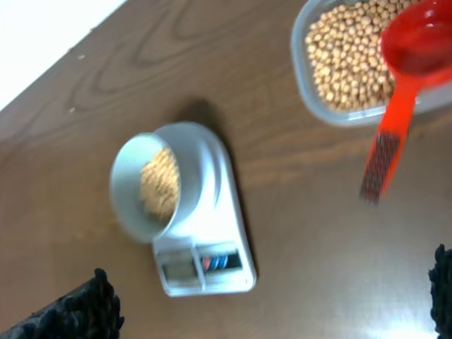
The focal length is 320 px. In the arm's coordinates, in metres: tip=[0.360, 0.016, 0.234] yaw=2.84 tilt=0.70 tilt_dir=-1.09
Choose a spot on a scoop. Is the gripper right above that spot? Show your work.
Scoop: at (430, 37)
Where the gripper would land: (395, 224)
Gap right in the picture ≈ 0.036 m
Gap up in the picture ≈ 0.150 m
Picture right, in the arm's axes = (cos(yaw), sin(yaw)) = (cos(2.84), sin(2.84)) = (-0.955, 0.297)
Picture up, in the arm's axes = (-sin(yaw), cos(yaw)) = (-0.297, -0.955)
Move = gap right × picture right + gap up × picture up = 0.036 × (-0.955, 0.297) + 0.150 × (-0.297, -0.955) = (-0.079, -0.133) m
New position = tip + move = (0.360, 0.016) + (-0.079, -0.133) = (0.281, -0.117) m
Length of the move = √((-0.079)² + (-0.133)²) = 0.155 m
Lined up (within 0.02 m)? 0.155 ≥ 0.02, so no
